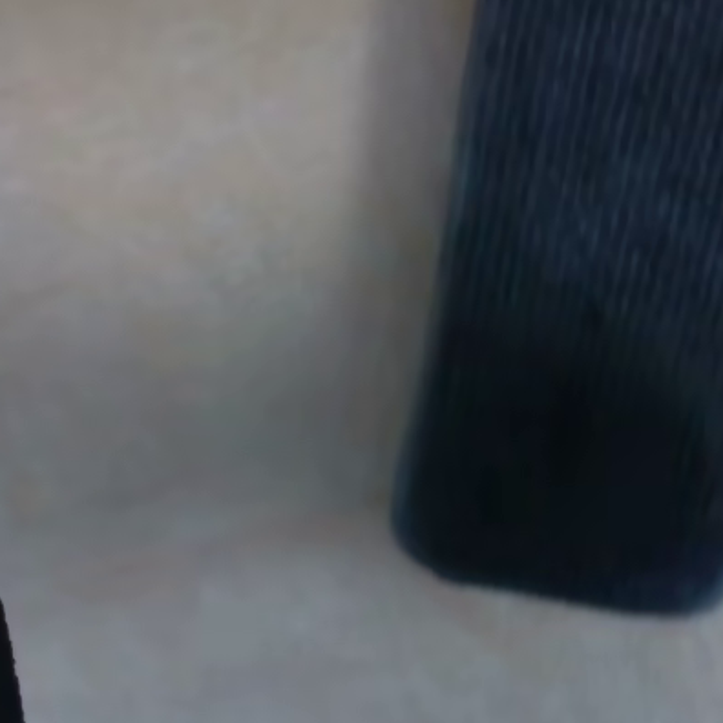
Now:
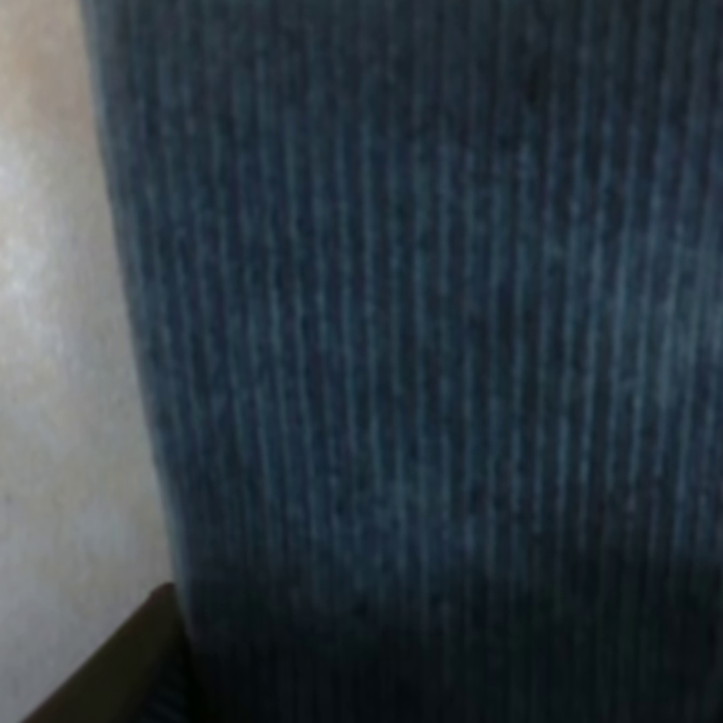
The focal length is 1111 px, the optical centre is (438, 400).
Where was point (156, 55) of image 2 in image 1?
out of view
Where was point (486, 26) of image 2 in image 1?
out of view
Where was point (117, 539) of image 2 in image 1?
[384, 266]
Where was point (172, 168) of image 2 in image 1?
out of view
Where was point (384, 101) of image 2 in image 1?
out of view
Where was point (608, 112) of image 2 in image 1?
out of view
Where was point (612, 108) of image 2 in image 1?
out of view
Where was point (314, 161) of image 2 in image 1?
out of view
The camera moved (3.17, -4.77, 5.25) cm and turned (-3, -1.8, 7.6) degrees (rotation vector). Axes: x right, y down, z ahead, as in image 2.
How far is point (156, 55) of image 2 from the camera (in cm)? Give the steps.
Same point in image 1: out of view, so can't triangulate
Depth ~ 8.3 cm
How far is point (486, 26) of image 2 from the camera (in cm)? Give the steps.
Same point in image 1: out of view, so can't triangulate
Depth ~ 8.2 cm
